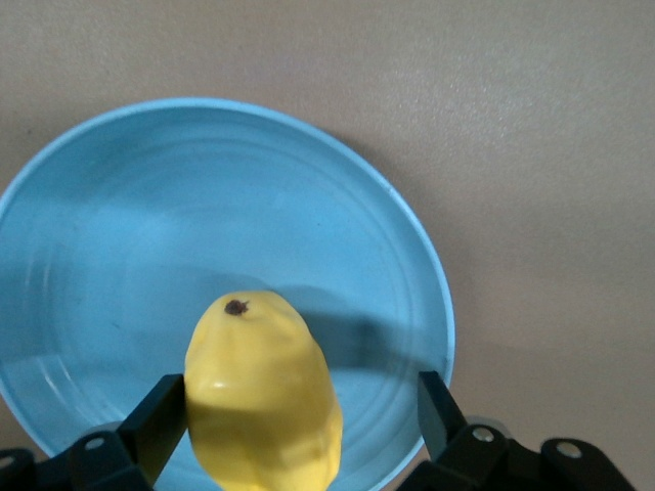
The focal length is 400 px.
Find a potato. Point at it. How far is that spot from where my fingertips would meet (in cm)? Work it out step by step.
Where the fingertips would meet: at (303, 391), depth ≈ 16.4 cm
Potato: at (261, 393), depth ≈ 13.0 cm
Forward = object depth − fingertip depth = 13.0 − 16.4 = -3.4 cm
Right of the fingertips ≈ -1.2 cm
Down from the fingertips ≈ -1.2 cm
Straight-line distance = √(forward² + right² + down²) = √((-3.4)² + (-1.2)² + (-1.2)²) = 3.8 cm
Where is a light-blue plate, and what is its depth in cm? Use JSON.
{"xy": [206, 205], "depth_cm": 16.7}
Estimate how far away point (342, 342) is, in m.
0.177
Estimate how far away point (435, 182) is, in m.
0.165
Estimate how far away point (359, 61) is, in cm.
15.6
